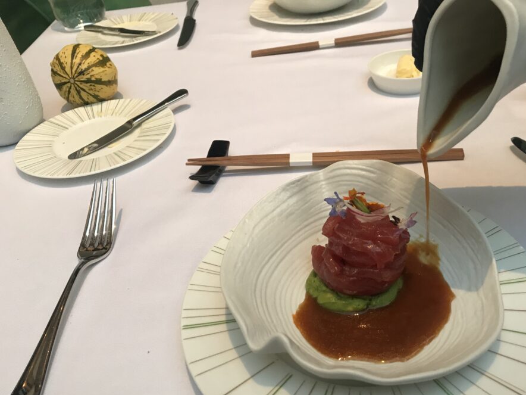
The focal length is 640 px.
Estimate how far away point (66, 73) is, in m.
0.654
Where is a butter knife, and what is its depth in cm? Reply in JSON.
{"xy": [127, 126], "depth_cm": 61.8}
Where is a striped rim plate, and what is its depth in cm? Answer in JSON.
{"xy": [84, 131], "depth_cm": 62.9}
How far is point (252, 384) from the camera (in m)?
0.384
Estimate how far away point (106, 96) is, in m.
0.672
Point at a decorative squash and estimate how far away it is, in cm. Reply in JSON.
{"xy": [83, 74], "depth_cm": 65.2}
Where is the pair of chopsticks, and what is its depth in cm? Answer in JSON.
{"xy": [320, 158], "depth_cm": 55.3}
